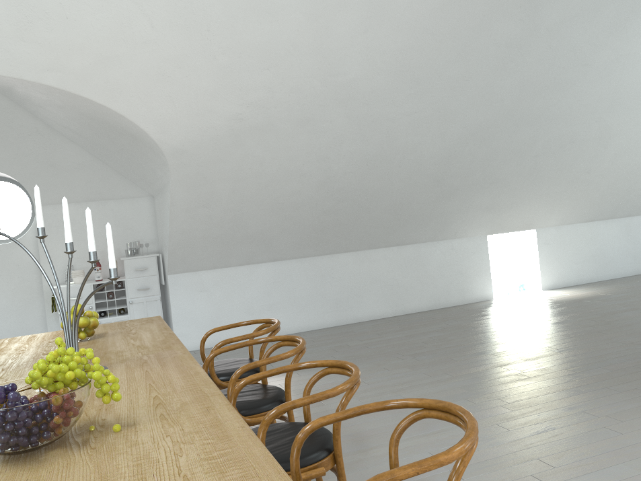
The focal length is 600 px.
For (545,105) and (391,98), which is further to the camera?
(545,105)

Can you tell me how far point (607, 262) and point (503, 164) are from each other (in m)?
3.25

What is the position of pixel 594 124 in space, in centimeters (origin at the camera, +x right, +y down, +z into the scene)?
(320, -135, 693)

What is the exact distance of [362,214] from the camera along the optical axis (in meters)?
7.04

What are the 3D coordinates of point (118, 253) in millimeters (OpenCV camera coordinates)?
(-2493, 157, 7369)

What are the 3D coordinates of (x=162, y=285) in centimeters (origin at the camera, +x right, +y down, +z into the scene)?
(-200, 57, 755)

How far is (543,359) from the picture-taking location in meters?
4.98

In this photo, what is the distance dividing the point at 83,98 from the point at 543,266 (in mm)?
6671

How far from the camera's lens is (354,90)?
17.6 feet

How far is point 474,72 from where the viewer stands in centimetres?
563

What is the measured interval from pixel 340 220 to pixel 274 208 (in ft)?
3.08

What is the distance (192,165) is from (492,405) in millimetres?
3331

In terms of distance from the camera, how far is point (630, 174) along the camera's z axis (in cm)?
816

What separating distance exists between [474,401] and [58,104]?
413 cm

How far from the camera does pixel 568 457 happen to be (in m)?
3.07

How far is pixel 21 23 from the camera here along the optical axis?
3971 millimetres

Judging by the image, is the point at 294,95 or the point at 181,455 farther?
the point at 294,95

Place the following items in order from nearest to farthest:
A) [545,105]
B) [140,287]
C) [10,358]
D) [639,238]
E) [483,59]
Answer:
[10,358] → [483,59] → [545,105] → [140,287] → [639,238]

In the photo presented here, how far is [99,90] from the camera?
15.0 ft

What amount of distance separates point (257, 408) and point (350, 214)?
4.29 m

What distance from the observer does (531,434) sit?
343 cm

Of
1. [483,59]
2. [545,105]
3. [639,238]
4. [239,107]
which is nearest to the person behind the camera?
[239,107]
